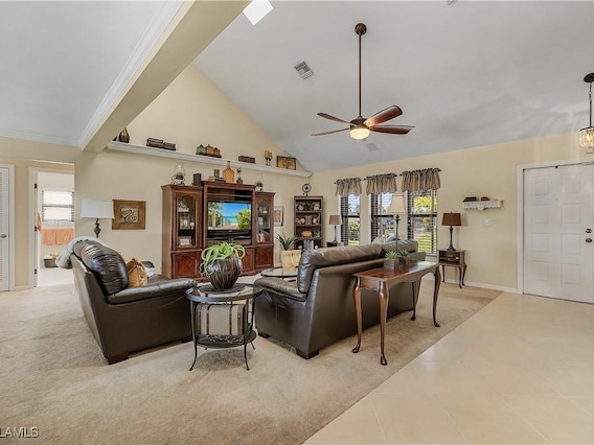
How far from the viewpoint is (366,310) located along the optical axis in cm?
314

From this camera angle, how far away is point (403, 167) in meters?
6.34

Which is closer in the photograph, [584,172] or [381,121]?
[381,121]

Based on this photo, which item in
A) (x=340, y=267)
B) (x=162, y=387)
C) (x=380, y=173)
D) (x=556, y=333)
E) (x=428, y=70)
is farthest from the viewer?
(x=380, y=173)

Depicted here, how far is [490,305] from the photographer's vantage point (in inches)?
167

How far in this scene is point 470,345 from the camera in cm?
291

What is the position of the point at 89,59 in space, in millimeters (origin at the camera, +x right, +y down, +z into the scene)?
(-1999, -1579, 2853)

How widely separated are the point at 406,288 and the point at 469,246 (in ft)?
8.20

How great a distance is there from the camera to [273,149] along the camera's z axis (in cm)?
748

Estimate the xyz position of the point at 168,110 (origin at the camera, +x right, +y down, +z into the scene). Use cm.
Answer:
(-254, -224, 586)

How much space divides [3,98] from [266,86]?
383cm

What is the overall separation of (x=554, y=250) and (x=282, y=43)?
215 inches

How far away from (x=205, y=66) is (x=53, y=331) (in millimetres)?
5211

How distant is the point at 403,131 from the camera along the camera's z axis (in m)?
3.64

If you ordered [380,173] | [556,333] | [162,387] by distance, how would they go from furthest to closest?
[380,173] → [556,333] → [162,387]

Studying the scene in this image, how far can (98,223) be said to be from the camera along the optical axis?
5.09m

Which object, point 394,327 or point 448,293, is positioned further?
point 448,293

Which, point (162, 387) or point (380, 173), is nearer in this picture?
point (162, 387)

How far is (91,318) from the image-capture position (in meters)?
2.67

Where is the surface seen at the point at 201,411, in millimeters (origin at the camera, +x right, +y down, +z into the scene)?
(-622, 1232, 1919)

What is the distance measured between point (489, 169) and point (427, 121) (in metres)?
1.44

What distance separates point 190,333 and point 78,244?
169cm

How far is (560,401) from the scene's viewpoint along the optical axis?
2013 millimetres
